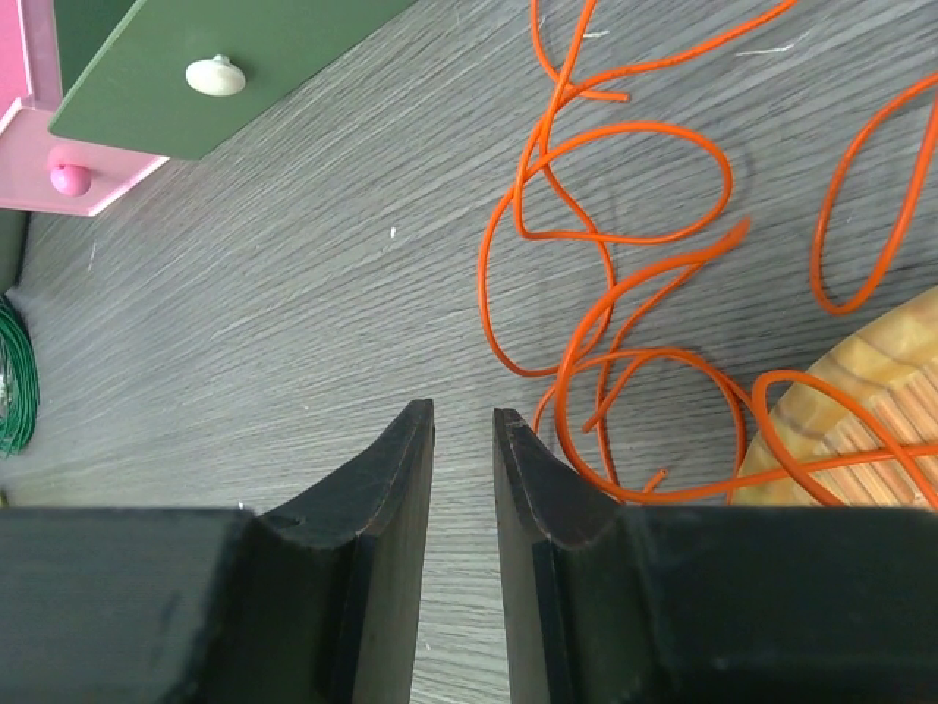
**Should the operator aim the camera further right or left to push the round pink knob out of the frame sooner?**
right

**If the gripper was sweeping rightward in the camera view to line up with the round pink knob and stopped now, which describes its error, stopped short or overshot?**
overshot

